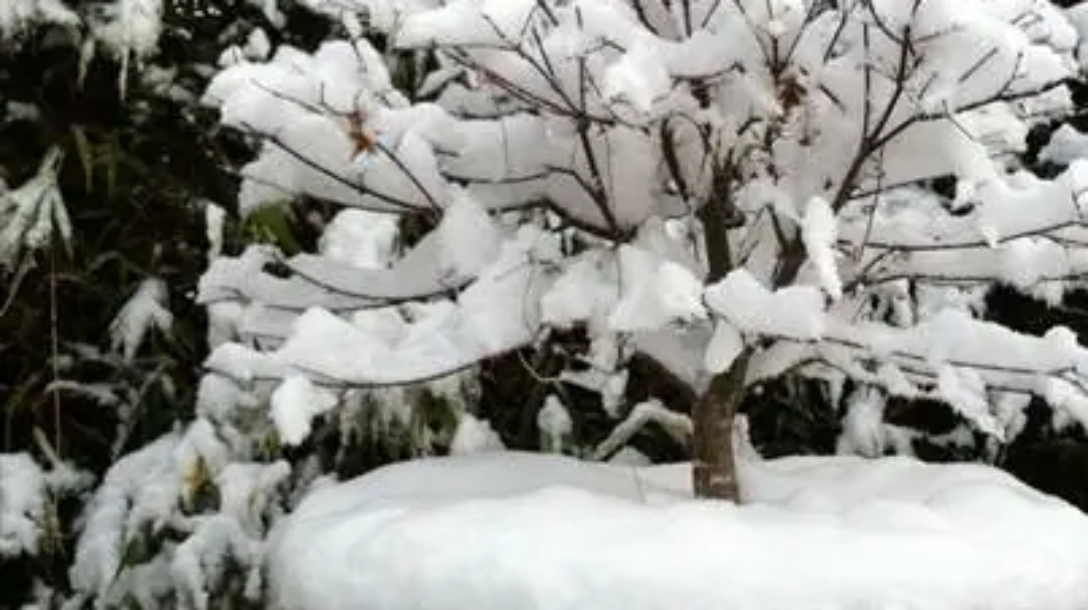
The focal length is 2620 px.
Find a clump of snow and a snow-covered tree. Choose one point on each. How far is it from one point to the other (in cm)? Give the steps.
Clump of snow: at (692, 560), depth ≈ 145.4 cm
Snow-covered tree: at (689, 114), depth ≈ 159.5 cm
Gap in the image plane ≈ 25.1 cm
Depth gap = 159.5 − 145.4 = 14.1 cm
Straight-line distance = √(gap in the image plane² + depth gap²) = √(25.1² + 14.1²) = 28.8 cm
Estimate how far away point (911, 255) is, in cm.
171.6
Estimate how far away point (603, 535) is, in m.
1.480
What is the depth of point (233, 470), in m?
2.080
